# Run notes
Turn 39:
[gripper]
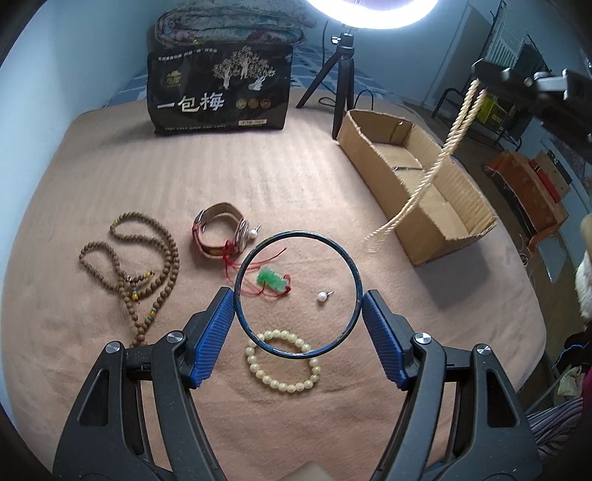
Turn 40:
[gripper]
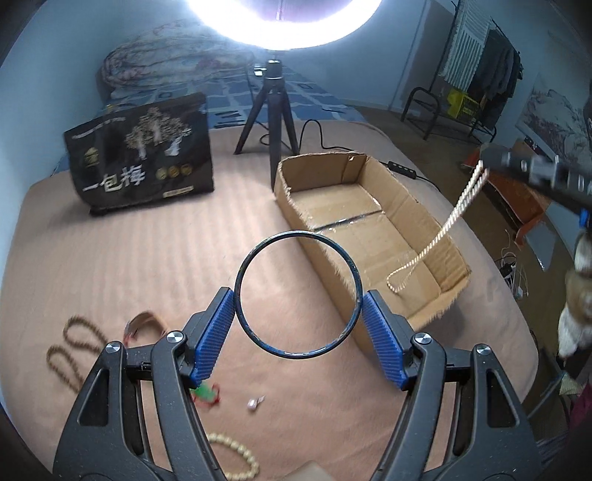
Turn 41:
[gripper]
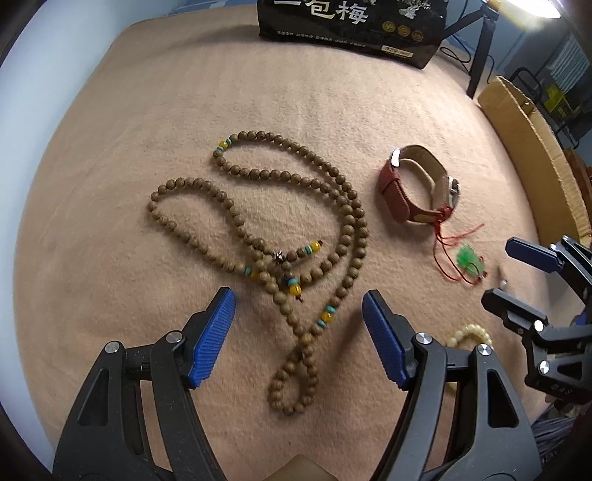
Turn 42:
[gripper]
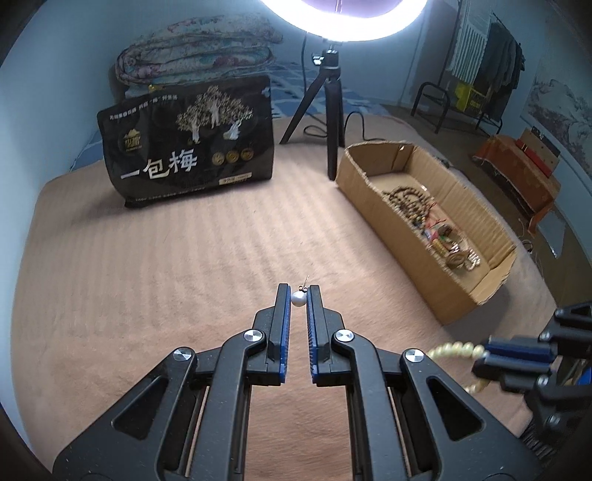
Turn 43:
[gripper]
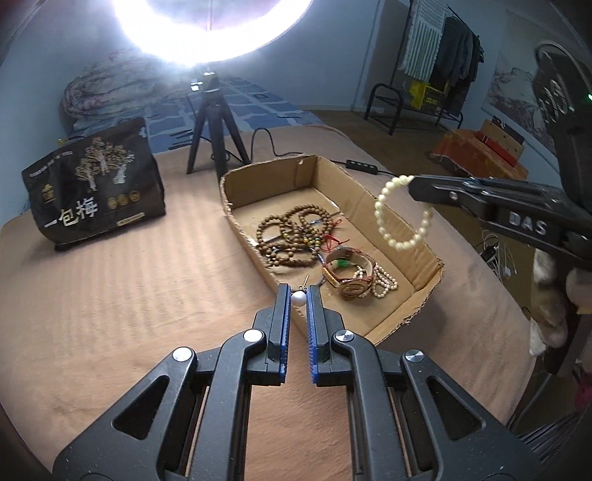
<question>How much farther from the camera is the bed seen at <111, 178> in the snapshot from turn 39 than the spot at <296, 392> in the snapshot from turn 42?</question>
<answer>84 millimeters</answer>
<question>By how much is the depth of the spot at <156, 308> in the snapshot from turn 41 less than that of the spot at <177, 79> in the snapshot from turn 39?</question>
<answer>148 millimeters</answer>
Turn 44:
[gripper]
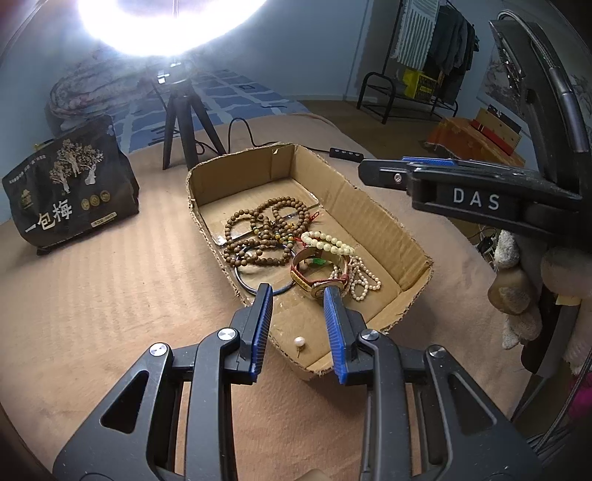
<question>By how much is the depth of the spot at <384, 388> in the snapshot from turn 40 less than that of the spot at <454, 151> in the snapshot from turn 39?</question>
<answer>1110 millimeters</answer>
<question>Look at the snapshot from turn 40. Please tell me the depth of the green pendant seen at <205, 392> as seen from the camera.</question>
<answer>165 millimeters</answer>
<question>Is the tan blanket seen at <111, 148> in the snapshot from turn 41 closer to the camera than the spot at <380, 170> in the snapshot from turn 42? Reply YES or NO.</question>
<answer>YES</answer>
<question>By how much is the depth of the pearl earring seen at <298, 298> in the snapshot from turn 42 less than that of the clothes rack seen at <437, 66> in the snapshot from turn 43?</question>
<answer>1285 millimeters</answer>
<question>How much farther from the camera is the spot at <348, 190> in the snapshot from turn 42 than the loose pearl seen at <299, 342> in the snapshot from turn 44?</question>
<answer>113 millimeters</answer>
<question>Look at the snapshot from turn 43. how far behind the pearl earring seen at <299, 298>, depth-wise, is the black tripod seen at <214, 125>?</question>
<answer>160 millimeters</answer>
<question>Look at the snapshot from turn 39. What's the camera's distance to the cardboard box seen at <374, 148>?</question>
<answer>264 millimeters</answer>
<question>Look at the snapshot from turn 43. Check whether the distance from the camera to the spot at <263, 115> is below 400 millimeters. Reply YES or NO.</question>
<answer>NO</answer>
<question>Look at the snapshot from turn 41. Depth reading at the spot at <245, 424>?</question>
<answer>97 millimeters</answer>
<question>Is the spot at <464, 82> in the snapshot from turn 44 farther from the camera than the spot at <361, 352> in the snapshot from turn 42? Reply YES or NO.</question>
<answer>YES</answer>
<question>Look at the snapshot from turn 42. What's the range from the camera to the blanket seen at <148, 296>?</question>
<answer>197 millimeters</answer>
